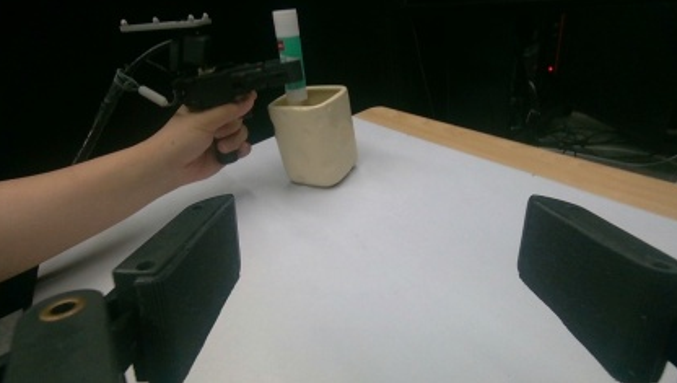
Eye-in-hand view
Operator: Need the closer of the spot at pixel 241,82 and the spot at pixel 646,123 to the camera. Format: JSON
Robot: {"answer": "spot at pixel 241,82"}
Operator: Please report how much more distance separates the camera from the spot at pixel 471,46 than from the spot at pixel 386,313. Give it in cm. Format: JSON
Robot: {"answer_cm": 127.6}
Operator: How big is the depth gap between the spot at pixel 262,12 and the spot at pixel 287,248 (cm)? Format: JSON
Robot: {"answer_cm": 57.8}
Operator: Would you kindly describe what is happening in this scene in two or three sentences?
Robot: A person's hand is using a black hand-held gripper device to hold a glue stick at the opening of a cream-coloured, square-sided container. The container stands on a table with a white covering. Two dark gripper fingers are visible in the foreground on the left and right.
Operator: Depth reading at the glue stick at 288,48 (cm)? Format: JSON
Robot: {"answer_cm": 38.5}
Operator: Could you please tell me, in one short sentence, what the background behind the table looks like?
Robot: The background is very dark, with a small red light and some cables visible on the right.
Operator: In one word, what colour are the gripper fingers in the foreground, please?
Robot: Black
